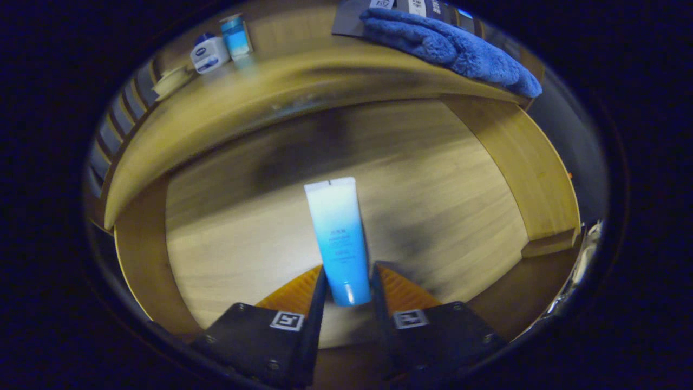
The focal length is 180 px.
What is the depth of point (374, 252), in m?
0.154
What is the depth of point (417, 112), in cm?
20.8
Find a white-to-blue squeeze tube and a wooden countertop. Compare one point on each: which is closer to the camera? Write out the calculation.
White-to-blue squeeze tube: pixel (338, 233), depth ≈ 12.5 cm
Wooden countertop: pixel (303, 81), depth ≈ 5.9 cm
Depths: 5.9 < 12.5
Closer to the camera: wooden countertop
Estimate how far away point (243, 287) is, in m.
0.140
